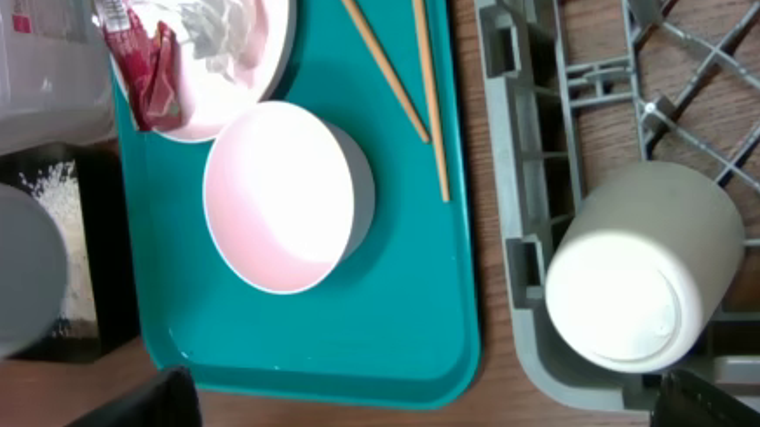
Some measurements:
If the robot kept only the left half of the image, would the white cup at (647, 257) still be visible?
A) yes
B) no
B) no
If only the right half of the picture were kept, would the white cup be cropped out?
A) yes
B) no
B) no
